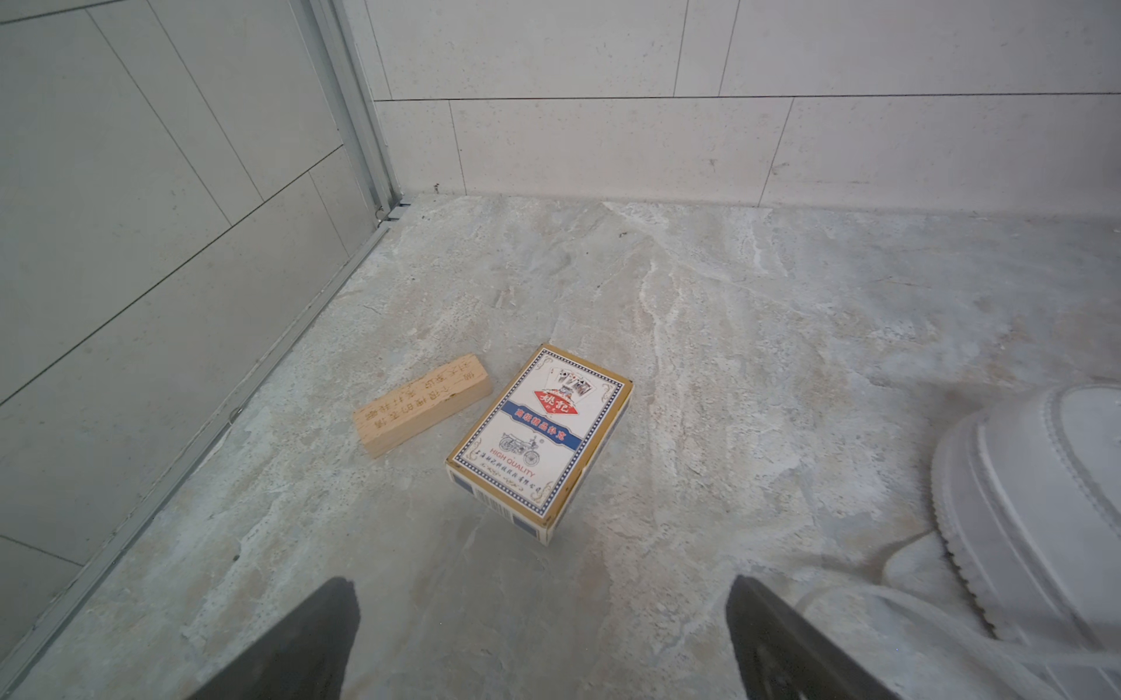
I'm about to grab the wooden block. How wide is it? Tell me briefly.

Around 2.8 cm across.

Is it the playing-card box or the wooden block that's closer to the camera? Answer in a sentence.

The playing-card box is nearer.

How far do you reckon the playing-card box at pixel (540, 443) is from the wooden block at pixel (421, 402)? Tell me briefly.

7.4 cm

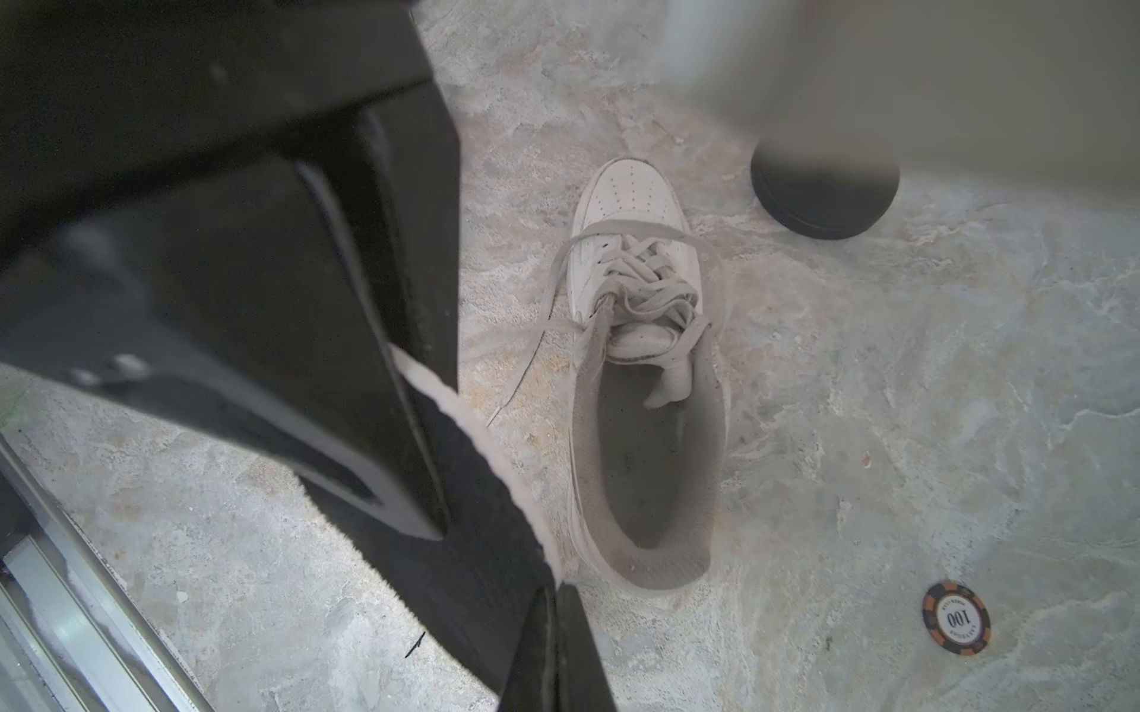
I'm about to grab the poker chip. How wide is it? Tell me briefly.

Around 4.2 cm across.

